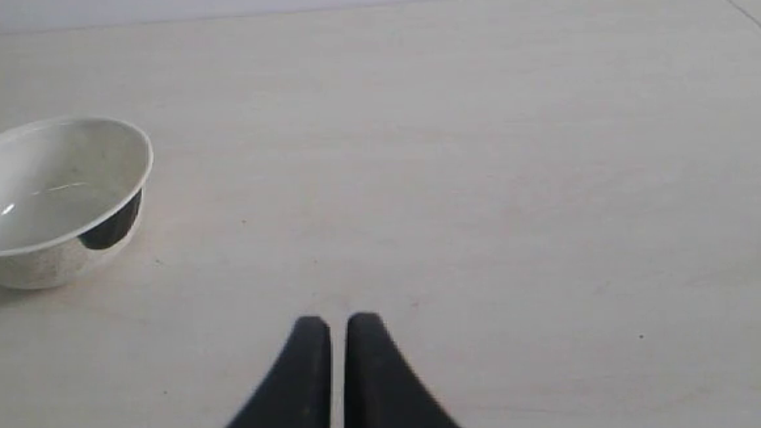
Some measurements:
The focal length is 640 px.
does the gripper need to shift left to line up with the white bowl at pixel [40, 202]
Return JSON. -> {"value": true}
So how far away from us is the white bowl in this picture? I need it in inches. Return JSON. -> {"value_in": 16.2}
